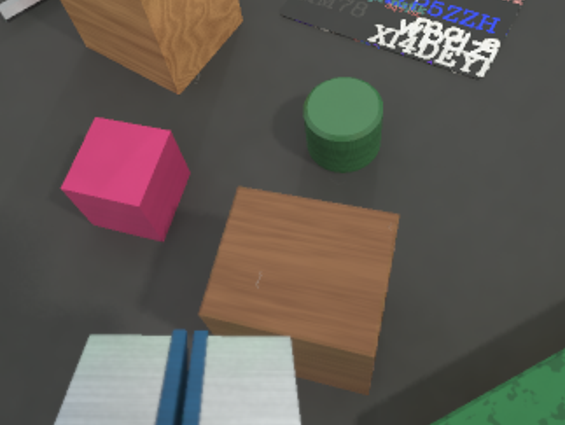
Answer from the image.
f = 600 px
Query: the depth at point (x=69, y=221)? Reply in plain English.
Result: About 21.9 cm from the camera.
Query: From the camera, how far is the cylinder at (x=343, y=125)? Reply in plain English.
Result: Looks like 19.8 cm.
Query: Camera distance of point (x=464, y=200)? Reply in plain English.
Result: I'd estimate 20.8 cm.
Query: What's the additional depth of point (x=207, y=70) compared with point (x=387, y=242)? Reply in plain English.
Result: Point (x=207, y=70) is 9.5 cm farther back.
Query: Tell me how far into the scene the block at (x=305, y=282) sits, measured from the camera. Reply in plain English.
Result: Roughly 14.6 cm.
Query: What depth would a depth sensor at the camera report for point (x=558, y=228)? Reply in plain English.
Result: Depth: 20.1 cm.
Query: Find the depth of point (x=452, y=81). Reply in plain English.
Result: Estimated at 22.9 cm.
